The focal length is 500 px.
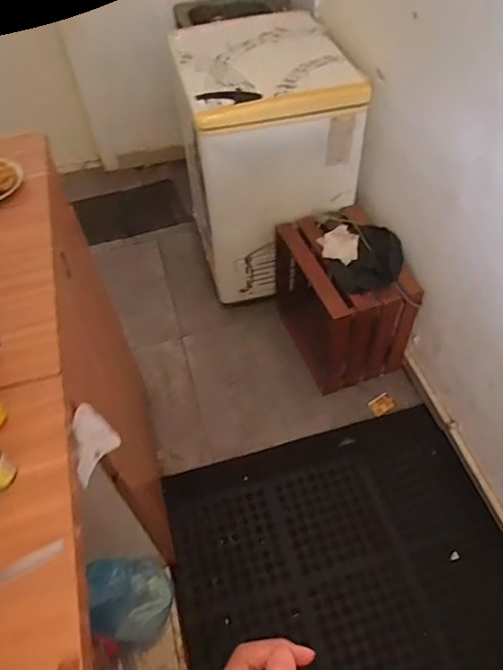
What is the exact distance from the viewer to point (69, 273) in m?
0.912

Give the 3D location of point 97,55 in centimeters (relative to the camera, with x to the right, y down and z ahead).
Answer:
(-69.1, -125.5, 226.9)

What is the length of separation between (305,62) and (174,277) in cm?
97.4

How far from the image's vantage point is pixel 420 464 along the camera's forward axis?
156.9 centimetres

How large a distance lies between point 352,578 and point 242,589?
0.308 m

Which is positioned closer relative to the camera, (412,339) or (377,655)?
(377,655)

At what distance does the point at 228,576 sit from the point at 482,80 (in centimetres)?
138.0

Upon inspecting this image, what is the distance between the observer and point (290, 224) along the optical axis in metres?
1.702

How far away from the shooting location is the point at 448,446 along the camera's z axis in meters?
1.589

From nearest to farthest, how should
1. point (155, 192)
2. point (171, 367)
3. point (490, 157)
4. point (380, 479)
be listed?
point (490, 157) < point (380, 479) < point (171, 367) < point (155, 192)

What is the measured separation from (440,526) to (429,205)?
93.2 cm

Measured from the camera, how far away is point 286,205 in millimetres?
1751

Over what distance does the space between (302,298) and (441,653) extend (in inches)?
46.81

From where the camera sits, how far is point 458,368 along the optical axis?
1446 millimetres

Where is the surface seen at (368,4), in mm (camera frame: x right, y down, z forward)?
(333, -940, 1429)

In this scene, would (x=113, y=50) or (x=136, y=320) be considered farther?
(x=113, y=50)

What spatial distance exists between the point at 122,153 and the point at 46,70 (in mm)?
479

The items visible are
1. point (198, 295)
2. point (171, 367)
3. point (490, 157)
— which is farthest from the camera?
point (198, 295)

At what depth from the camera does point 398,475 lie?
5.123 feet

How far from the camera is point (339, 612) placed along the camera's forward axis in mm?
1336

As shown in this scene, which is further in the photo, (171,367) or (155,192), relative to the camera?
(155,192)

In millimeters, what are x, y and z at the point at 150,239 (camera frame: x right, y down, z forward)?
(-415, -391, 2069)

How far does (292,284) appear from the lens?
6.328 ft
